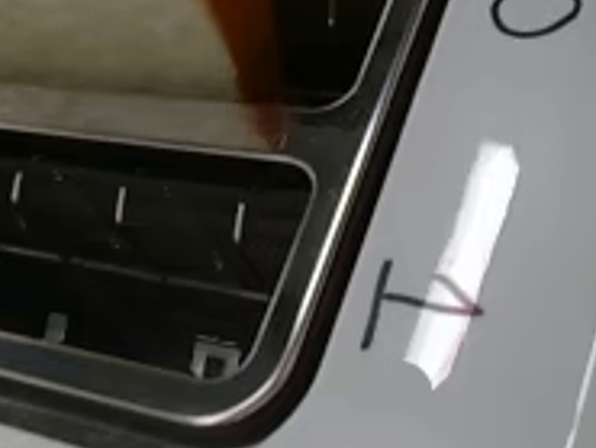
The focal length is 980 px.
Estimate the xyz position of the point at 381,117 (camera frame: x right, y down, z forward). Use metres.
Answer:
(0.013, -0.016, 0.152)

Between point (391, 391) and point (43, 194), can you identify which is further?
point (43, 194)

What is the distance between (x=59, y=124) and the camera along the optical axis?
0.575 ft

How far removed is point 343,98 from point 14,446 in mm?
73

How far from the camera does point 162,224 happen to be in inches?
7.04

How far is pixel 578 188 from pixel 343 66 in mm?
67

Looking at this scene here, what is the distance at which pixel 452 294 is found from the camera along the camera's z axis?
133 mm

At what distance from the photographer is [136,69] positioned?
6.85 inches

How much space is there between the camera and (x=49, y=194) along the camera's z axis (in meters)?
0.188

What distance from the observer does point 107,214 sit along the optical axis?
0.603ft

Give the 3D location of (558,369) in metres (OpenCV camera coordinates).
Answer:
(0.032, 0.018, 0.125)

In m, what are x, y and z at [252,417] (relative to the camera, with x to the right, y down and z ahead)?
(-0.006, 0.026, 0.133)

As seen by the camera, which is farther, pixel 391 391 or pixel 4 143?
pixel 4 143

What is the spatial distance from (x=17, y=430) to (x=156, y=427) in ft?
0.074

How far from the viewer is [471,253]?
13.5 cm

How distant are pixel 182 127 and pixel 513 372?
0.232ft

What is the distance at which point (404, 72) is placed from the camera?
6.10 inches

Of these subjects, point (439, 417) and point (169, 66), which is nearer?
point (439, 417)

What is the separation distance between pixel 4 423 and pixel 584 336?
0.273ft

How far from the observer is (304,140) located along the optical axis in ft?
0.508

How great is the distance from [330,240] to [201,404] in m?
0.030
